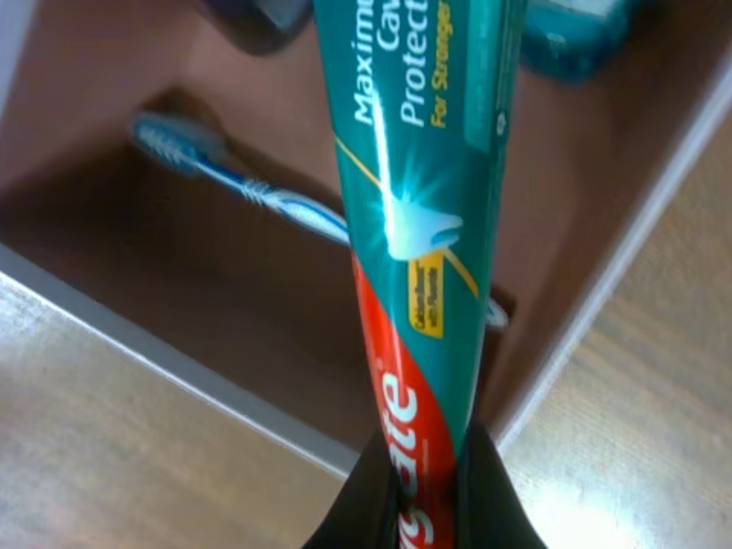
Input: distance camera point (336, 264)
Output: 24cm
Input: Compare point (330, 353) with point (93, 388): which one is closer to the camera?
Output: Point (330, 353)
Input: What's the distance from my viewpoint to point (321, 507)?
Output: 26cm
